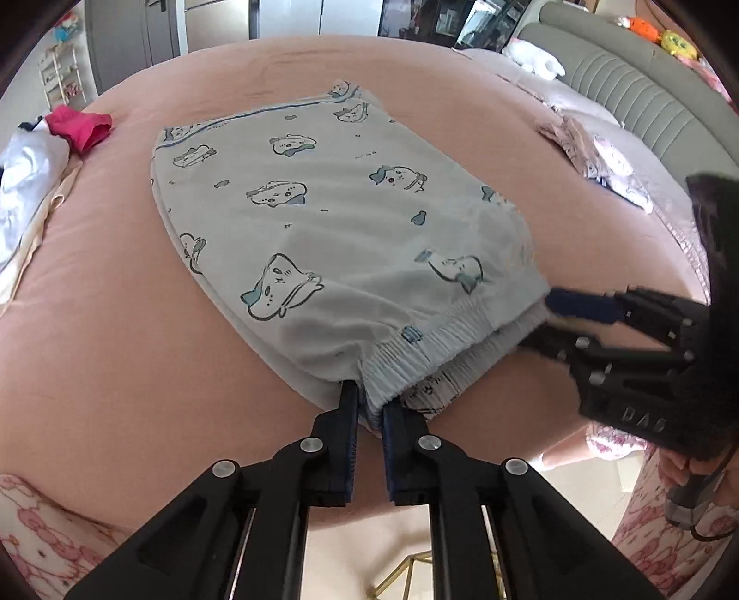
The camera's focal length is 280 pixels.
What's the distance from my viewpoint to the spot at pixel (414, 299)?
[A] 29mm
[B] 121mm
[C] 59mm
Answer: [B] 121mm
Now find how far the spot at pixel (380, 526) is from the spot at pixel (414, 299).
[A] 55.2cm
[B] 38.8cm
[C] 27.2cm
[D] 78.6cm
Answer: [A] 55.2cm
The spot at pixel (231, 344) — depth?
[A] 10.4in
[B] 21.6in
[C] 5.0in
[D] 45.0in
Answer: [C] 5.0in
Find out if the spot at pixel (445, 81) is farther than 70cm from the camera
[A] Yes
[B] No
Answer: [B] No
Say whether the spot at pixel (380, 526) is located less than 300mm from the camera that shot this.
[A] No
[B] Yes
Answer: [A] No
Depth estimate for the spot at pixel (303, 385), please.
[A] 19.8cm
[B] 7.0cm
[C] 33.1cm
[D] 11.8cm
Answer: [D] 11.8cm
